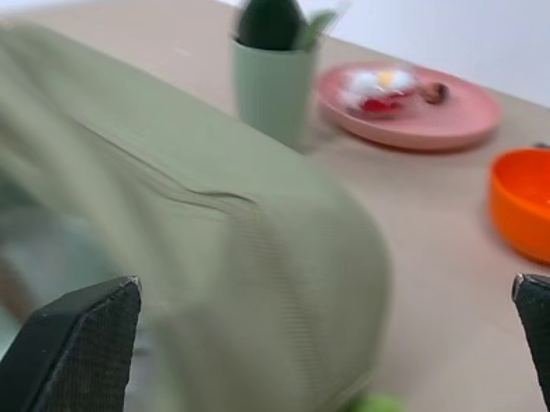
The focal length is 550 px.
Depth estimate for the spot at pixel <127, 286>, please. No need to be exact.
10 cm
Which one is closer to the lens, the spot at pixel <14, 361> or the spot at pixel <462, 84>, in this image?
the spot at pixel <14, 361>
How far does the spot at pixel <41, 354> lie from the point of view of this shot? No need to be exact.
7 cm
the spot at pixel <366, 127> or the spot at pixel <98, 315> nearer to camera
the spot at pixel <98, 315>
